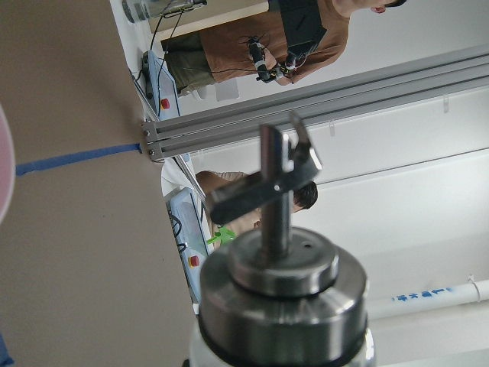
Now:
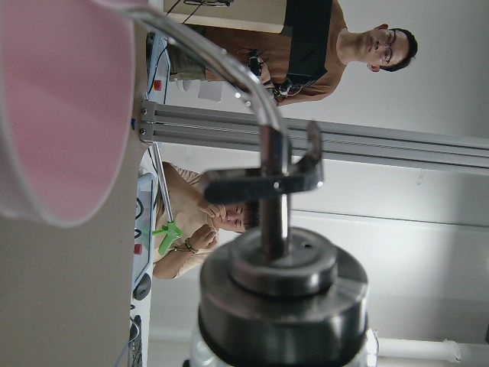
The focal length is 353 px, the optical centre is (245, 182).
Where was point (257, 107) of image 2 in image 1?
moved
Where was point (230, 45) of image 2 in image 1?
[227, 41]
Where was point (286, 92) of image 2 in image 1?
[294, 66]
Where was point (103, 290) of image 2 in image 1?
[159, 308]
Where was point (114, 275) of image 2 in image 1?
[167, 292]
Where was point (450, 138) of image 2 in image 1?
[463, 52]
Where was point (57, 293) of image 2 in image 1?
[106, 323]
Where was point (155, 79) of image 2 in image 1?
[161, 99]
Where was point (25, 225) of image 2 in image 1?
[49, 271]
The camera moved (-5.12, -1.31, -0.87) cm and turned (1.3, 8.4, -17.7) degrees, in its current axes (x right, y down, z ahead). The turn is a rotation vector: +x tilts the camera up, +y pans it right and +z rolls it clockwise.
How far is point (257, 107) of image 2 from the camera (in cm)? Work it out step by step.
Match in image 1: it moved, so can't triangulate
Depth ≈ 16.0 cm
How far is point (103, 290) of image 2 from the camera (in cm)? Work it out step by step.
Match in image 1: (159, 308)
Lens distortion: small
Without the rotation = (159, 308) rotated by (-1.3, -8.4, 17.7) degrees = (63, 282)
Parallax in x = 63 − 103 = -40 px
Pixels from centre = 63 − 245 = -182 px
Depth = (focal length × move right − pixels from centre × move ahead) / parallax = (353 × (-5.12) − (-182) × (-0.87)) / (-40) = (-1807.36 − 158.34) / (-40) = -1965.7 / (-40) = 49.1 cm
